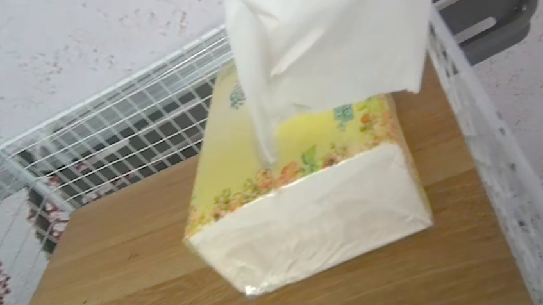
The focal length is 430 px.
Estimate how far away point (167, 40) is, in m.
0.430
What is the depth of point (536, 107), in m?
0.545
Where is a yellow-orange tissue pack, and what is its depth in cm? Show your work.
Position in the image: (280, 220)
Endpoints: (196, 171), (431, 216)
Size in pixels = √((431 - 196)² + (216 - 171)²) = 239 px
Physical size ≈ 10.1 cm
Depth = focal length · physical size / size in pixels = 430 · 10.1 / 239 = 18.2 cm
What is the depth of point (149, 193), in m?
0.313
